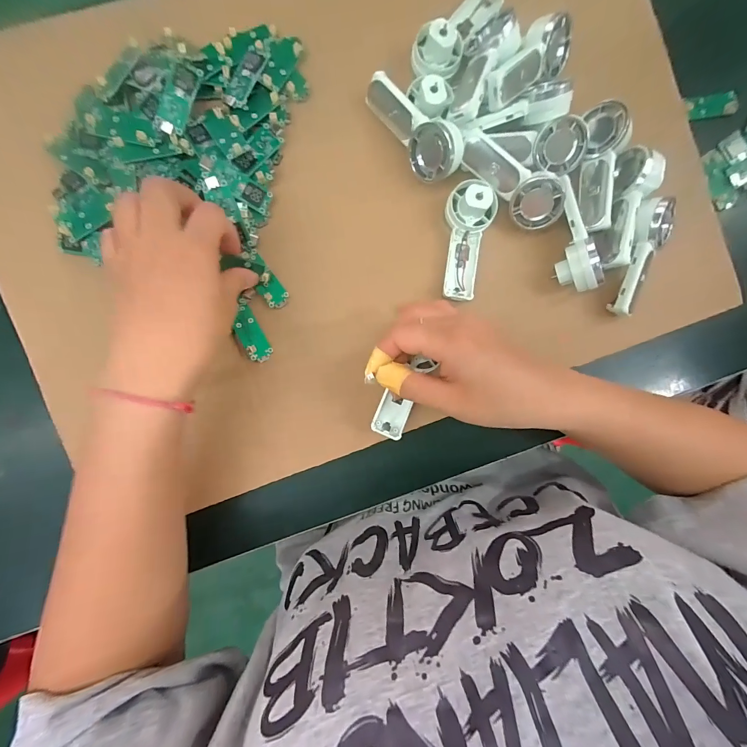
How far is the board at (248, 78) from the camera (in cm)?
26.3
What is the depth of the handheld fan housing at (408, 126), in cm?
26.3
